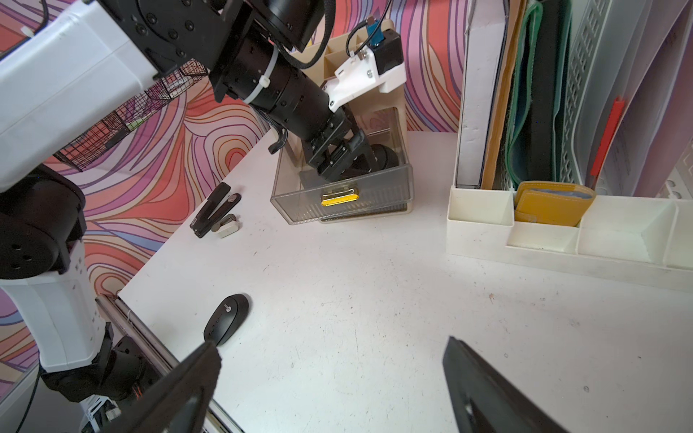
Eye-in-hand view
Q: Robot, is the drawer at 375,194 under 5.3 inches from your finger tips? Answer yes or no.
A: No
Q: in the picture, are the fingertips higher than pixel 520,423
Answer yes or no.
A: Yes
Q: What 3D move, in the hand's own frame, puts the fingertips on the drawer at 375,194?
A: 2.1 inches to the right; 1.6 inches down; 10.1 inches forward
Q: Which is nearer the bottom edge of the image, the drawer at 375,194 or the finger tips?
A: The finger tips
